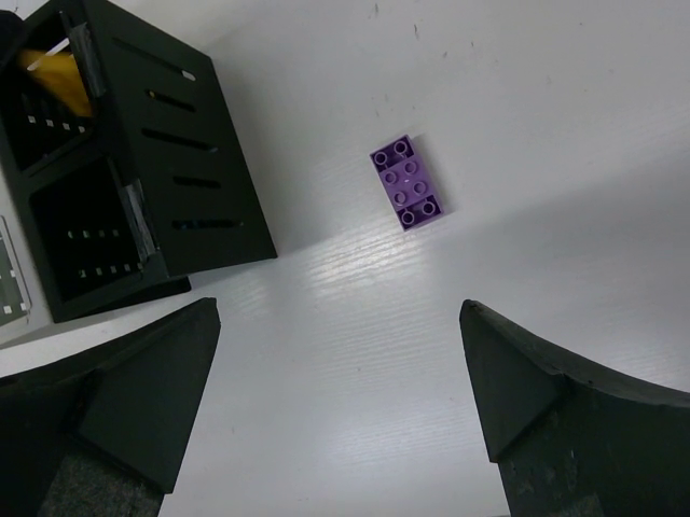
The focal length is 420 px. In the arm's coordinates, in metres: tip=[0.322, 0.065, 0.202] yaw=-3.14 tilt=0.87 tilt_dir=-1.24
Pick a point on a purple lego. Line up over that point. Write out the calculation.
Purple lego: pixel (403, 175)
Going straight down, the gripper lands at: (436, 267)
Offset right in the image ≈ -0.021 m
Offset up in the image ≈ 0.068 m
Image right, in the arm's axes = (cos(yaw), sin(yaw)) = (cos(-3.14), sin(-3.14)) = (-1.000, -0.002)
Image up, in the arm's axes = (-sin(yaw), cos(yaw)) = (0.002, -1.000)
Move = offset right × image right + offset up × image up = -0.021 × (-1.000, -0.002) + 0.068 × (0.002, -1.000) = (0.021, -0.068) m
New position = tip + move = (0.322, 0.065) + (0.021, -0.068) = (0.343, -0.003) m
Distance to move = √(0.021² + (-0.068)²) = 0.071 m
Lined up before moving (within 0.02 m)? 0.071 ≥ 0.02, so no
